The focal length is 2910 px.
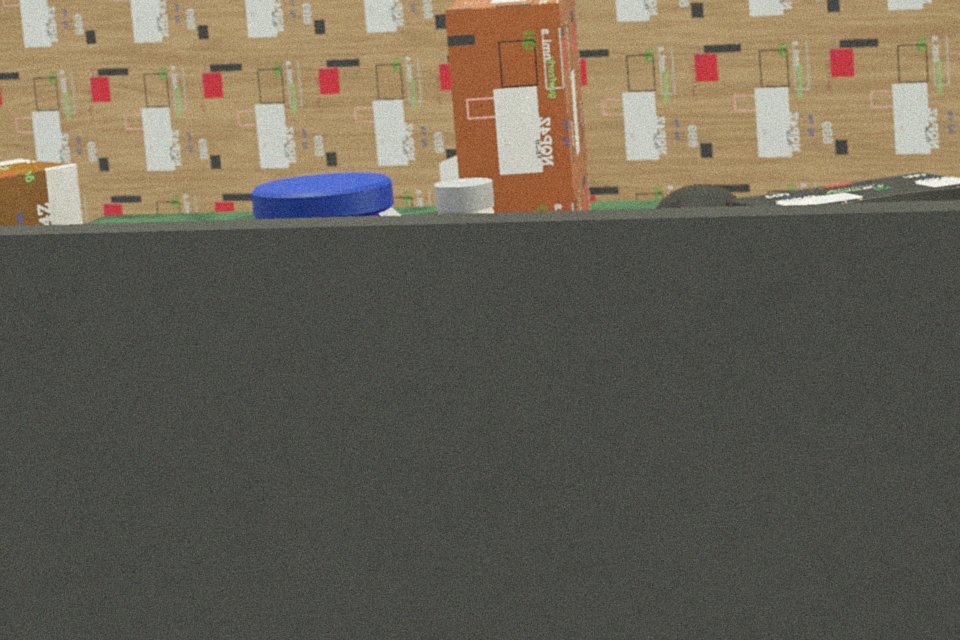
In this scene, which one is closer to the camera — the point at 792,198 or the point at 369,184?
the point at 369,184

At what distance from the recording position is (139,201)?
5183 mm

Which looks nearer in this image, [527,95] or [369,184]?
[369,184]

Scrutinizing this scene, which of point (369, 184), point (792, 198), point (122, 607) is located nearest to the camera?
point (122, 607)

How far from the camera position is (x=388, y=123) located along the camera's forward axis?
16.251ft

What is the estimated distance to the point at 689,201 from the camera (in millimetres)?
1741

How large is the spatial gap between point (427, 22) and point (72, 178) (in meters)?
3.253

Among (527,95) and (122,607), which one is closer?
(122,607)

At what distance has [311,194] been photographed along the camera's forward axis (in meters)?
1.401

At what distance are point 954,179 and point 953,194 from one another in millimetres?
159

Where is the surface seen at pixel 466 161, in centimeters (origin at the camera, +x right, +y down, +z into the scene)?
(-0.8, -8.8, 161.8)

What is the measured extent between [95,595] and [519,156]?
66.9 cm

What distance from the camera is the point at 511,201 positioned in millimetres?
1620

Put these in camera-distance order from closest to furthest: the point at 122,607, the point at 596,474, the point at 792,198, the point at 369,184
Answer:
1. the point at 596,474
2. the point at 122,607
3. the point at 369,184
4. the point at 792,198

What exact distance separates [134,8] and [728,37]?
3.605ft

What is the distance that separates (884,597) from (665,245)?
12.8 centimetres

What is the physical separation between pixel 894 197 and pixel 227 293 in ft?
1.937

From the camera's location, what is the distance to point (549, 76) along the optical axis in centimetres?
160.5

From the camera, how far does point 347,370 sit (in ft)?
3.090

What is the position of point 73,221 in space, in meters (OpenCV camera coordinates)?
(-0.233, -0.056, 1.667)

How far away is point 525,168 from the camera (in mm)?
1616

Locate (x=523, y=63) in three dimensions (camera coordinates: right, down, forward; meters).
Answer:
(0.024, -0.141, 1.605)

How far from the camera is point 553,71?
160.4cm
